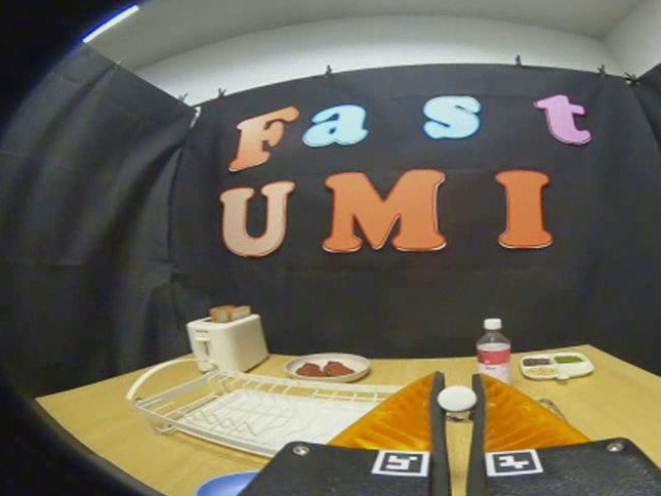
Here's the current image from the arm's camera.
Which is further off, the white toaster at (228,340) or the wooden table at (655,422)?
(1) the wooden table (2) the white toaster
(2)
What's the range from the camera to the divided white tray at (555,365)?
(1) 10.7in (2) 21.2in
(2)
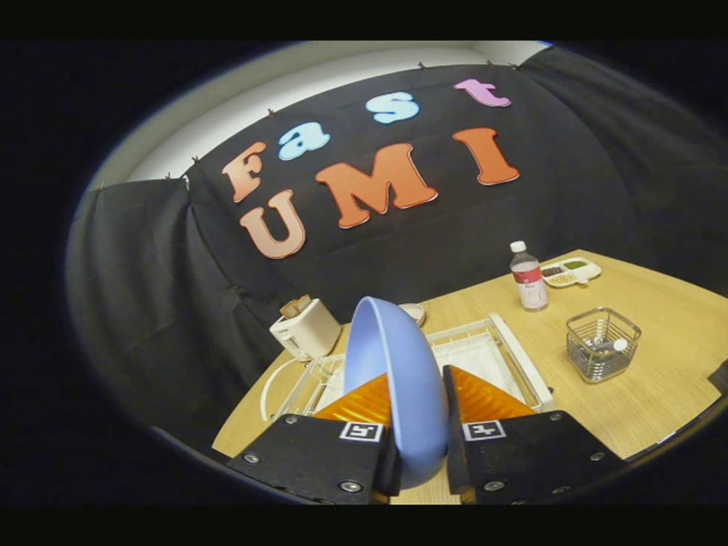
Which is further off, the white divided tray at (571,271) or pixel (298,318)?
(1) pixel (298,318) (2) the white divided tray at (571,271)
(1)
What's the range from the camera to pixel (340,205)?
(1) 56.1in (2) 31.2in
(2)
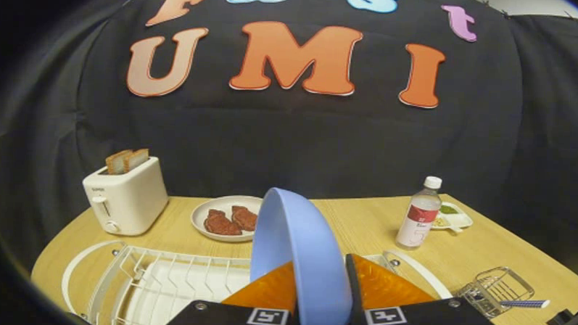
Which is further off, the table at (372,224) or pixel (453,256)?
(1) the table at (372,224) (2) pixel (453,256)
(1)
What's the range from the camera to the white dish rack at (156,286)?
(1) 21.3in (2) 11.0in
(2)
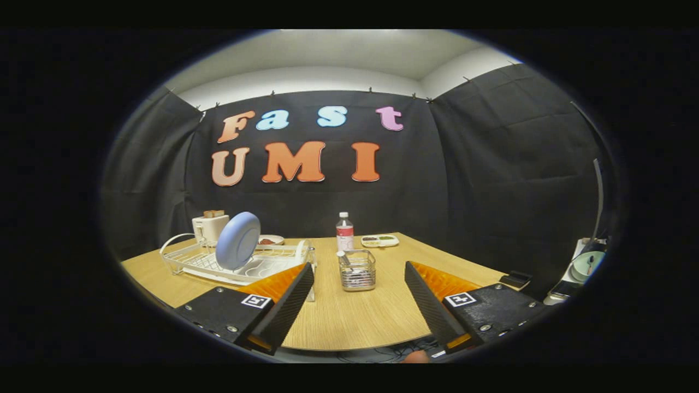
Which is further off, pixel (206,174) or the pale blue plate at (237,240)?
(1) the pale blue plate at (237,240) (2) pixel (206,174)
(2)
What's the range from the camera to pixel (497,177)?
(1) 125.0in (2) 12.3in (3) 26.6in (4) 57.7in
(3)
